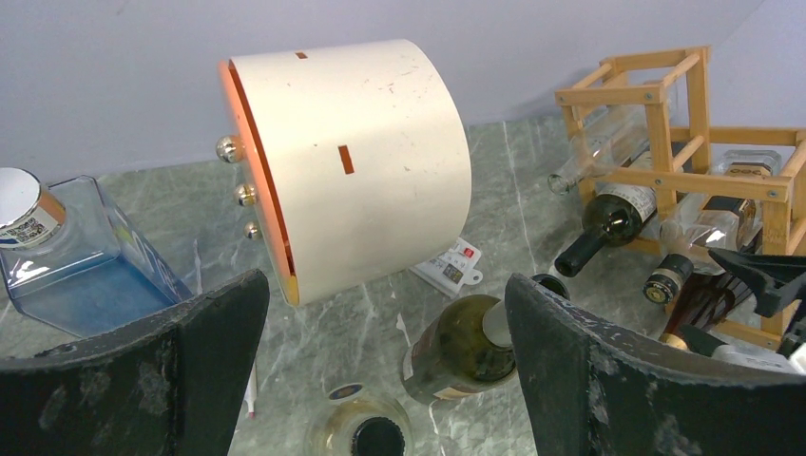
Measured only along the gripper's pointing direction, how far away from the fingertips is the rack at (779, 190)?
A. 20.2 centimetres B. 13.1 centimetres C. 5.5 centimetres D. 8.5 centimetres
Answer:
A.
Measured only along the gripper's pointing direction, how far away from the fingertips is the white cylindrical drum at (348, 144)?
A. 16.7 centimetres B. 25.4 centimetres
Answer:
A.
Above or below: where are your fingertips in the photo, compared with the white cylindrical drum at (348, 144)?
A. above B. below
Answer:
B.
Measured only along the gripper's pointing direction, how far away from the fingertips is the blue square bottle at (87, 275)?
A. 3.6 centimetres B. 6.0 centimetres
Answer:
A.
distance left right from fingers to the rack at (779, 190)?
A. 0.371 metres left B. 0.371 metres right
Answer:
B.
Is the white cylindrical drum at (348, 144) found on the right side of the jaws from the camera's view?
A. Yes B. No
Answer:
B.
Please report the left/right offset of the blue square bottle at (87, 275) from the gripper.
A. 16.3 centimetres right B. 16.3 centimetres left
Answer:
B.
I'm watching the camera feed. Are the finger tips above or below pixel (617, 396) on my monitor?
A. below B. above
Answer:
B.
